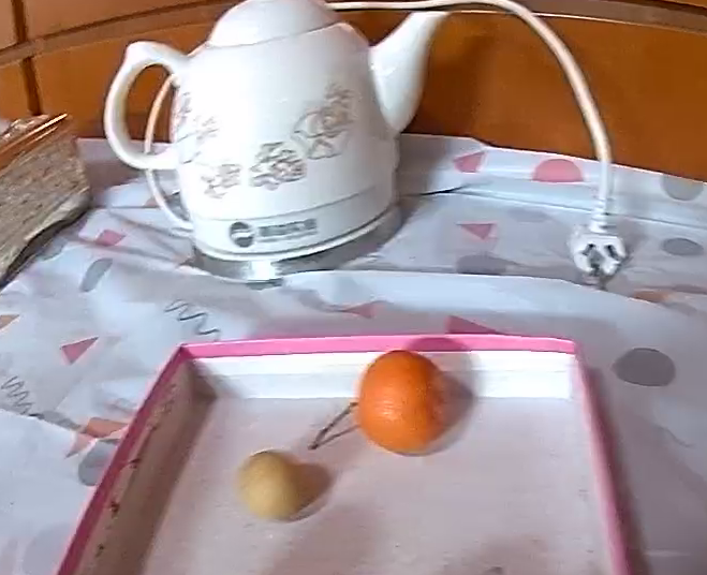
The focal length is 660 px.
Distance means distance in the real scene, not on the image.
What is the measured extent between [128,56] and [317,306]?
22.5 cm

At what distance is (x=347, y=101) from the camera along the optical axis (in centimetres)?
38.5

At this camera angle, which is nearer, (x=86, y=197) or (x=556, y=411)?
(x=556, y=411)

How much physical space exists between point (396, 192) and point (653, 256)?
18.2 centimetres

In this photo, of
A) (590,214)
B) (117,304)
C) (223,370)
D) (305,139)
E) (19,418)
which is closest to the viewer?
(223,370)

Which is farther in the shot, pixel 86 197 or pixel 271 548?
pixel 86 197

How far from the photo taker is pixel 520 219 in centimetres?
45.0

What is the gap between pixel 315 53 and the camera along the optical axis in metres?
0.38

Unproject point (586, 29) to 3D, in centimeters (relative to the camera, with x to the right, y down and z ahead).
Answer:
(15.6, -19.6, 43.8)

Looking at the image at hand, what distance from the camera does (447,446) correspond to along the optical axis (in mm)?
263

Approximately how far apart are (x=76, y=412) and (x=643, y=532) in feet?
0.92

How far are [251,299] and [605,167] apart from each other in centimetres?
21.6

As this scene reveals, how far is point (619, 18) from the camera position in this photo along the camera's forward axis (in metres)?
0.43

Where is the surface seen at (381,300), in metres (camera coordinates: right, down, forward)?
(0.015, 0.007, 0.365)

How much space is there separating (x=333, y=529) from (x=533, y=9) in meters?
0.39

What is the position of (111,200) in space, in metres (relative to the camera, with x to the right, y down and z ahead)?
(-0.228, -0.088, 0.587)

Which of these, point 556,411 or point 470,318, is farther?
point 470,318

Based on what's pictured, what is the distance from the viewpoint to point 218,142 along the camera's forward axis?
0.39 meters

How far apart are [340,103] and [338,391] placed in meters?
0.18

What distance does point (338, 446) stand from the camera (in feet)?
0.89

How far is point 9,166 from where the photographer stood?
48.7cm

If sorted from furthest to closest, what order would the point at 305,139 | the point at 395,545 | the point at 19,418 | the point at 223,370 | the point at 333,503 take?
the point at 305,139 → the point at 19,418 → the point at 223,370 → the point at 333,503 → the point at 395,545

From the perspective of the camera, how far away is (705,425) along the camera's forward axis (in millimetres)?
253
